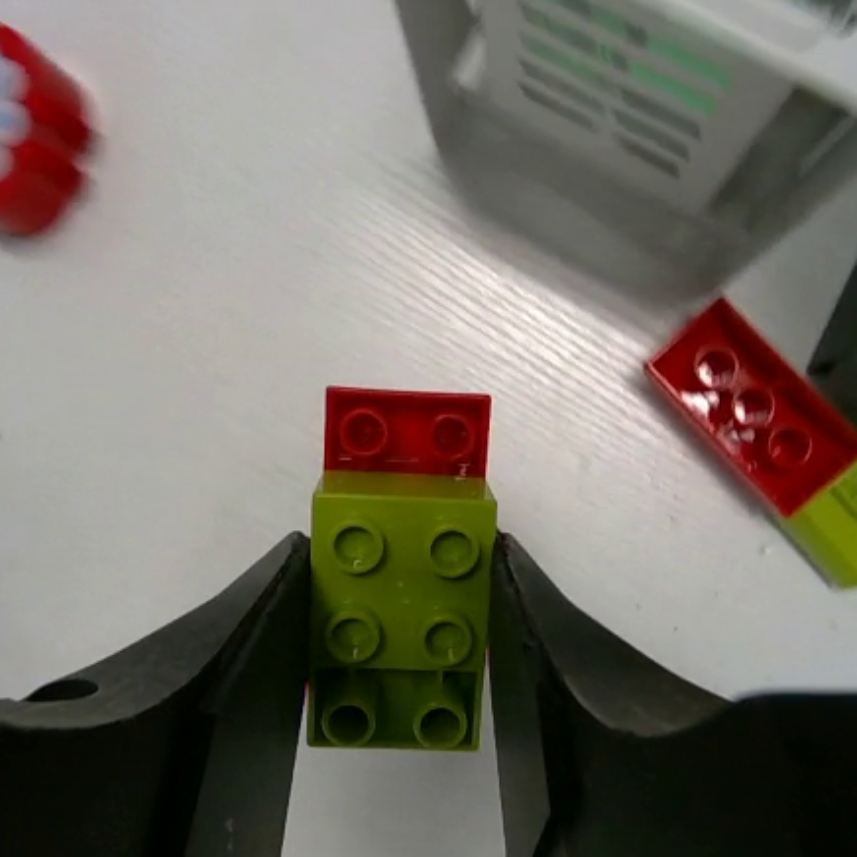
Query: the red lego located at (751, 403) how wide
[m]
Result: 0.031 m
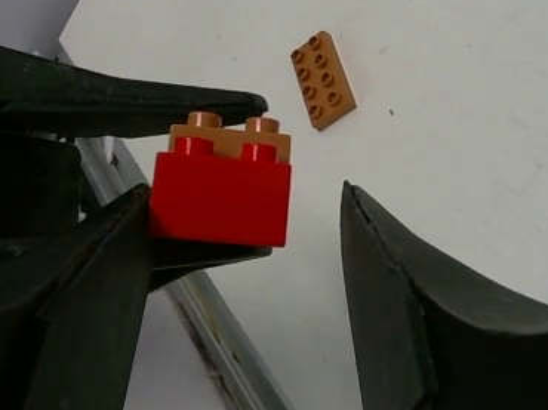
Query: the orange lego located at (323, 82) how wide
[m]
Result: 0.032 m
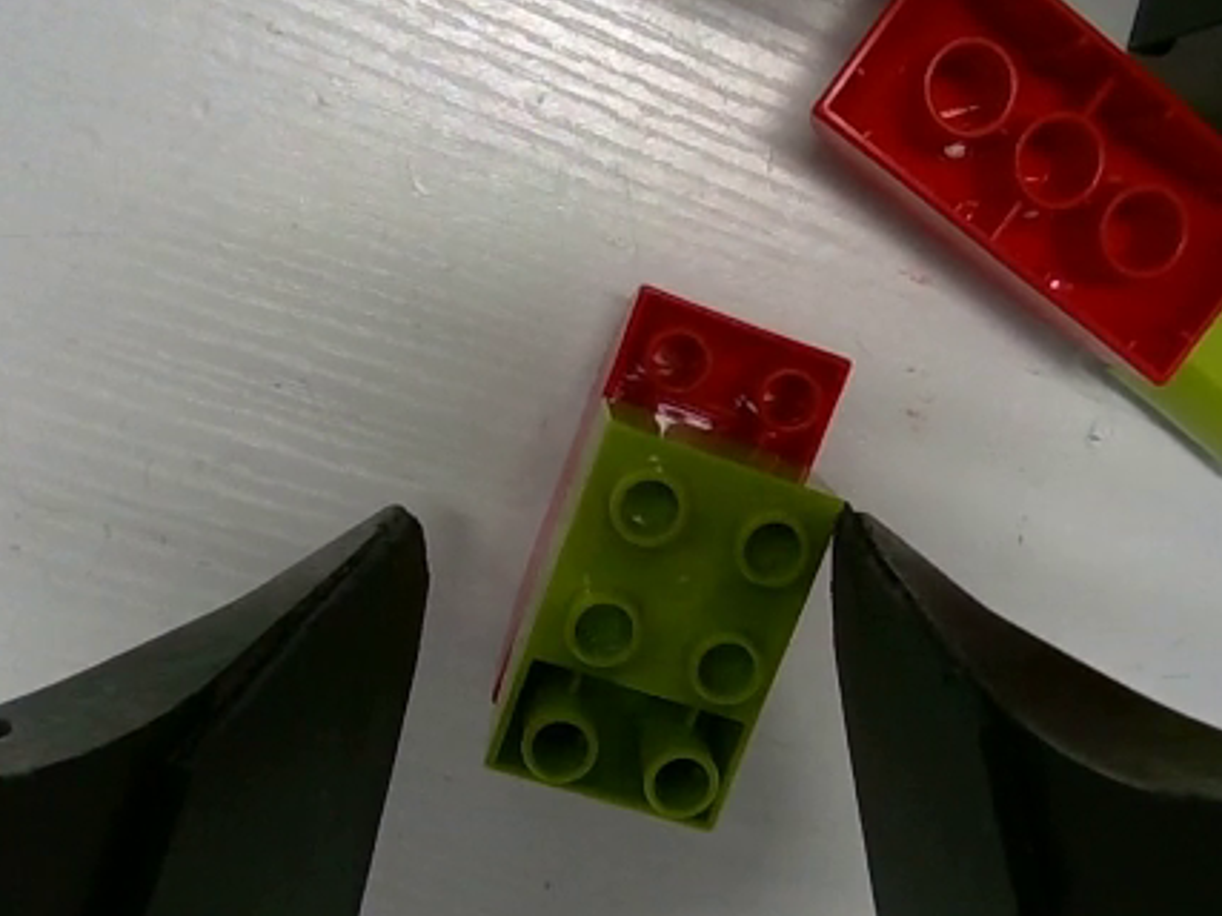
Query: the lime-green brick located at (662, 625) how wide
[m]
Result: 0.031 m
